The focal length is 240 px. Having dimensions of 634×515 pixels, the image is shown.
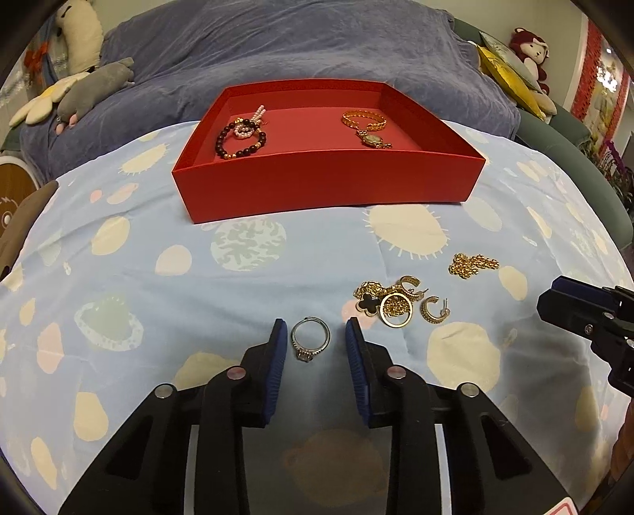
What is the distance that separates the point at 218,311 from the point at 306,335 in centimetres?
5.2

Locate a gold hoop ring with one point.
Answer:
(396, 312)

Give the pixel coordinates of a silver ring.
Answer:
(310, 344)

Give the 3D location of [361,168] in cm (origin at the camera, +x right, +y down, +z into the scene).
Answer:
(2.9, -6.7, 15.7)

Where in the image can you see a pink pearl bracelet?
(250, 125)

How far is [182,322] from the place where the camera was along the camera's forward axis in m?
0.125

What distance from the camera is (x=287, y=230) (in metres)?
0.168

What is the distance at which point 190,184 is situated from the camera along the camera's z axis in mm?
141

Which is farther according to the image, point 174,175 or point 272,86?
point 272,86

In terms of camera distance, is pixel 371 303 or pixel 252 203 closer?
pixel 371 303

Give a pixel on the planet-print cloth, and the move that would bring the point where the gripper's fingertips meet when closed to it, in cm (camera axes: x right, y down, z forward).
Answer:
(159,277), offset (-10.7, -2.7, 1.0)

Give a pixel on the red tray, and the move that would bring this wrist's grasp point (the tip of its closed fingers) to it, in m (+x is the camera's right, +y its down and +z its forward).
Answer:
[329,186], offset (0.008, -0.091, 0.036)

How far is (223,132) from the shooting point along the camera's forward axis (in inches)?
9.22

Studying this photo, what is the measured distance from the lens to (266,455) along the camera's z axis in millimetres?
88

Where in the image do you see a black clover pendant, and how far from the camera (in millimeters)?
[369,304], 139 millimeters

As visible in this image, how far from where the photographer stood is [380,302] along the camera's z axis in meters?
0.140

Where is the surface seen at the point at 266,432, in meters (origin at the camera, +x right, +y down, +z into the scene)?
(-0.025, 0.079, 0.096)

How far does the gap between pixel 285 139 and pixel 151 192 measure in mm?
156

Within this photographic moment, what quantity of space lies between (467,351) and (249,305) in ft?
0.434

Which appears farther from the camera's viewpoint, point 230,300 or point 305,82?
point 305,82

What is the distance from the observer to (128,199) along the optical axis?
0.605 feet

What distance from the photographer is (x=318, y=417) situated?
102mm

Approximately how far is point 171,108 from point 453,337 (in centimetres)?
87.1
